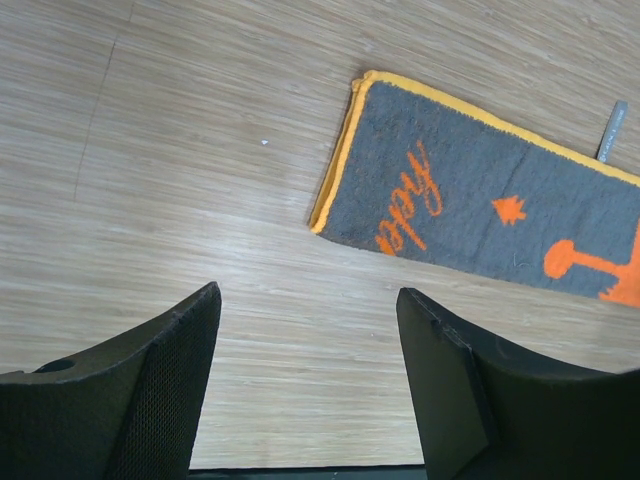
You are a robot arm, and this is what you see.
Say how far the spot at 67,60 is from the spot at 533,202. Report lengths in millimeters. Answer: Roughly 367 mm.
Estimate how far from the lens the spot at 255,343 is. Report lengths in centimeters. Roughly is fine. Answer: It's 33 cm away.
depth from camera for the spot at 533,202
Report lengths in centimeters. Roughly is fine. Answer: 35 cm or so.
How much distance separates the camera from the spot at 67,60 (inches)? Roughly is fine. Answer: The camera is 9 in from the spot at 67,60.
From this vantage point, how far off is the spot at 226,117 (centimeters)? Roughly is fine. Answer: Estimated at 26 cm.
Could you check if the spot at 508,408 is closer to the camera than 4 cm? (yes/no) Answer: No
